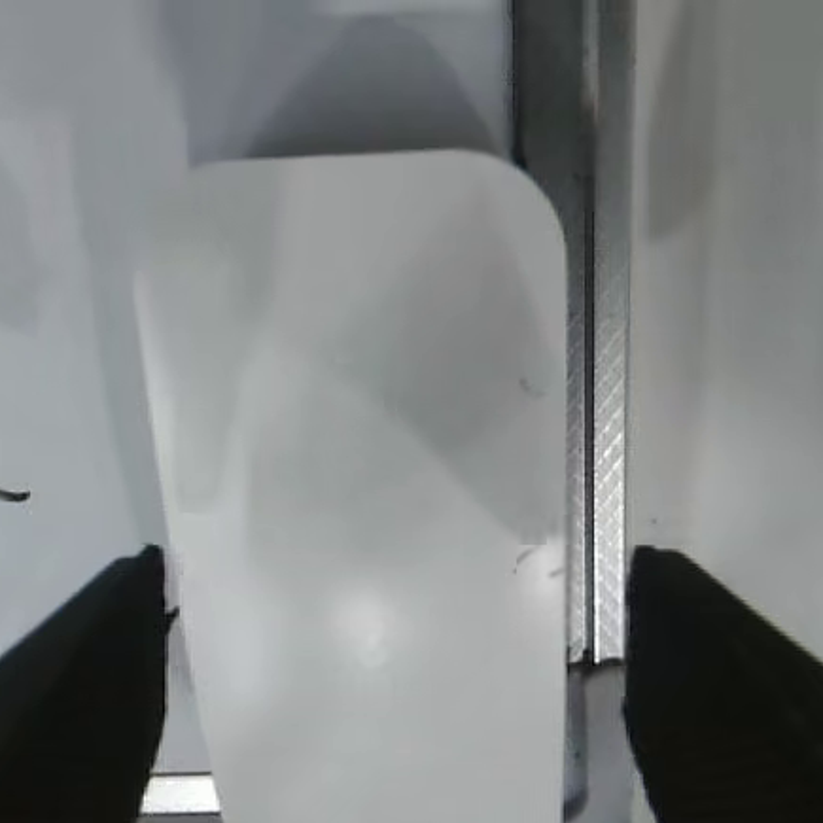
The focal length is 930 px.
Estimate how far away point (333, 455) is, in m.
0.134
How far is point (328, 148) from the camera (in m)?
0.149
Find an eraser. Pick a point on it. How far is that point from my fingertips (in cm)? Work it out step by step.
Where the fingertips would meet: pixel (390, 613), depth ~ 12.1 cm
Eraser: pixel (366, 513), depth ~ 13.7 cm
Forward = object depth - fingertip depth = 13.7 - 12.1 = 1.6 cm
Right of the fingertips ~ -0.4 cm
Down from the fingertips ~ -1.1 cm
Distance = sqrt(forward**2 + right**2 + down**2) = sqrt(1.6**2 + (-0.4)**2 + (-1.1)**2) = 2.0 cm
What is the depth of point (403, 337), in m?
0.129
